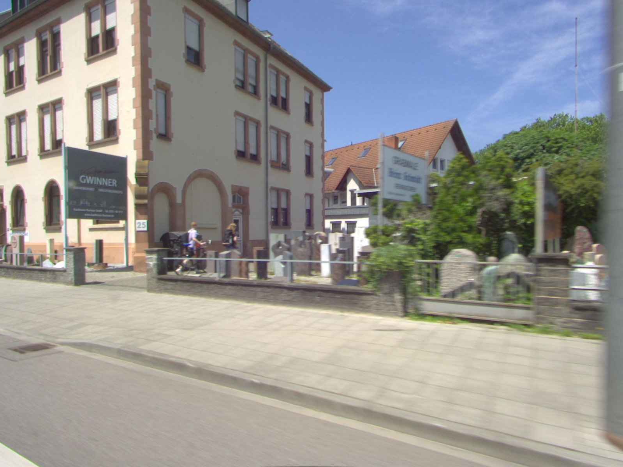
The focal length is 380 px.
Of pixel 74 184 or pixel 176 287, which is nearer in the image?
pixel 176 287

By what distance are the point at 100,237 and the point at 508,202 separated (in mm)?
14935

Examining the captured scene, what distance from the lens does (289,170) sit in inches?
907

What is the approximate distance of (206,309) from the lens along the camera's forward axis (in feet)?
23.5

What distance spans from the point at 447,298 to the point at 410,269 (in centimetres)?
77

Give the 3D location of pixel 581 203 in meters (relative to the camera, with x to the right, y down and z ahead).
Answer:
(8.58, -0.90, 12.25)

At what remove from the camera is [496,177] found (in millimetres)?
8393

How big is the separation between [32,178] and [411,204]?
18836 mm

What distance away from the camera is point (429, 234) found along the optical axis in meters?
7.59

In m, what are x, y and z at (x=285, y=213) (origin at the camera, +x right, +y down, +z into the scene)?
(-1.60, -1.19, 23.19)

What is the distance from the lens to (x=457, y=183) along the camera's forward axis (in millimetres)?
9199

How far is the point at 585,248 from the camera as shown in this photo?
11106mm

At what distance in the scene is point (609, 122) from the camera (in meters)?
2.66

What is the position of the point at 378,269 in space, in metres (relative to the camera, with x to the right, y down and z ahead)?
(1.08, 0.56, 6.18)

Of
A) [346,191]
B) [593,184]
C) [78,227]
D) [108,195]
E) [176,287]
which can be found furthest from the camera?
[346,191]

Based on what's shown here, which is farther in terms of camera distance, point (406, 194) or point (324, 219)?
point (324, 219)

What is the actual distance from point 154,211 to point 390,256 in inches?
451

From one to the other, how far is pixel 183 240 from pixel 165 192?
124 inches

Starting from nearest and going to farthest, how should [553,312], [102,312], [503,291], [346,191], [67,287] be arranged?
[553,312], [503,291], [102,312], [67,287], [346,191]

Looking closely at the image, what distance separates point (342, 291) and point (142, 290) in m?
5.64

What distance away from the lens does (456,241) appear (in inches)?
283

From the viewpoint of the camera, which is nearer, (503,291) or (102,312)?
(503,291)

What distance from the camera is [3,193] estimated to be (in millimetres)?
20026
